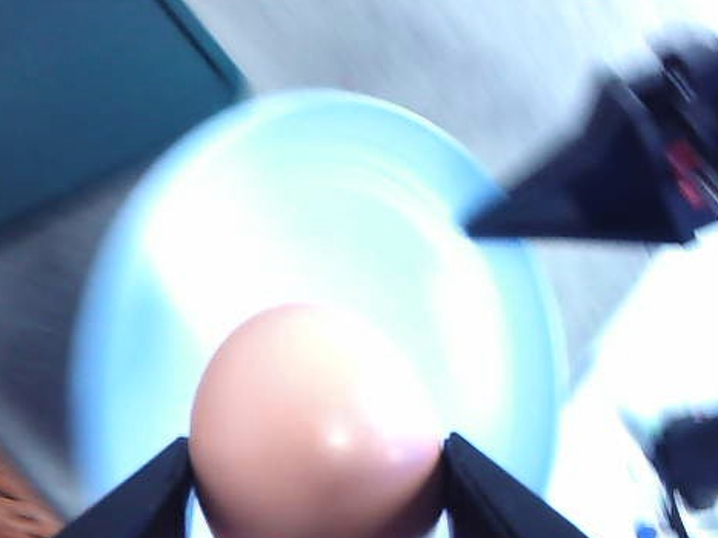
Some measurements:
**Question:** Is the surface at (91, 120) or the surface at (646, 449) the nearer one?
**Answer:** The nearer one is the surface at (91, 120).

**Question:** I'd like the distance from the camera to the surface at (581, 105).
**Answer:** Depth: 23.4 in.

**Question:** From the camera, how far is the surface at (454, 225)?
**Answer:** Approximately 11.7 in.

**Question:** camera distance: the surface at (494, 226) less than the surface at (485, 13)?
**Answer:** Yep.

